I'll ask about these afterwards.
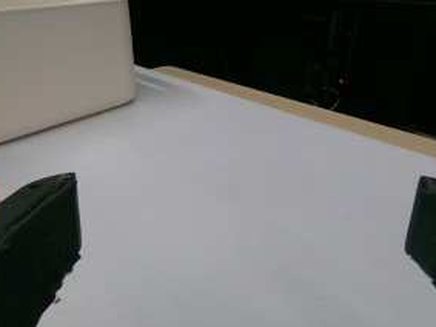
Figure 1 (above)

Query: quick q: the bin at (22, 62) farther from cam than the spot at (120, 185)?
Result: yes
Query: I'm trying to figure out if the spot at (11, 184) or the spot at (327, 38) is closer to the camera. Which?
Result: the spot at (11, 184)
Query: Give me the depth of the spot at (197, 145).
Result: 39.5 centimetres
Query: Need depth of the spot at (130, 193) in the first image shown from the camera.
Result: 31.4 centimetres
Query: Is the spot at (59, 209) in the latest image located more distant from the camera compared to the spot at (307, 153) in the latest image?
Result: no
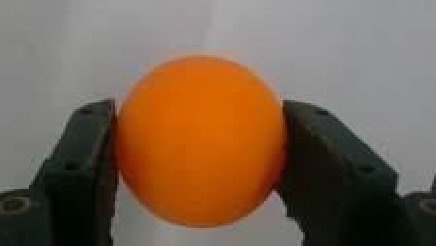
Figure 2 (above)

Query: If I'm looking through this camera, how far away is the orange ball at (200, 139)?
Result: 7.5 centimetres
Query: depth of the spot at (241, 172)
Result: 7.8 centimetres
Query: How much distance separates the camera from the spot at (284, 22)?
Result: 17.1 centimetres
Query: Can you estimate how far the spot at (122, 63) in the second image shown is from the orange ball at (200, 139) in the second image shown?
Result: 10.1 centimetres
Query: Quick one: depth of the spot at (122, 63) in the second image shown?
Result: 16.6 centimetres
